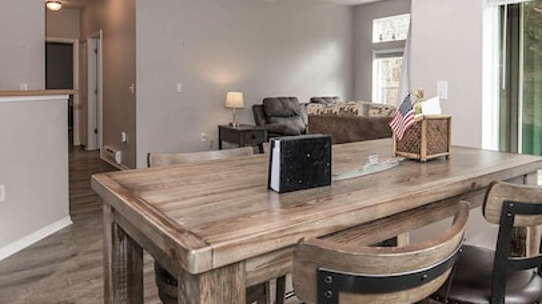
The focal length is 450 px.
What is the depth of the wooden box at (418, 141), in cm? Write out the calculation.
Edge pixels: (392, 138), (451, 138)
Real size ≈ 23.1 cm
Apparent size = 451 − 392 = 59 px
Depth = focal length × real size / apparent size = 450 × 23.1 / 59 = 176.2 cm
